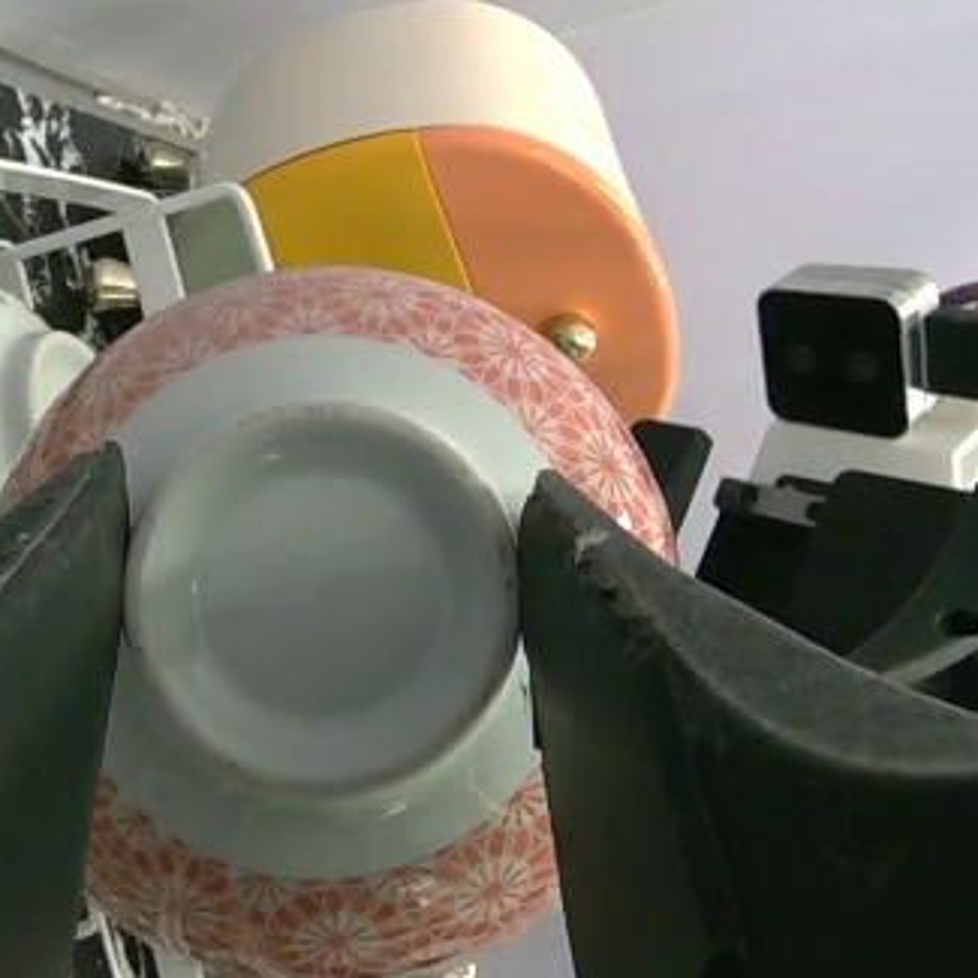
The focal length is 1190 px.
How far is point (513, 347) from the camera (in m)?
0.172
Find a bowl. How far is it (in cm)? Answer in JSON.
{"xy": [320, 798], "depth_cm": 13.5}
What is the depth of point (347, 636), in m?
0.140
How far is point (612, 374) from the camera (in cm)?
53.2
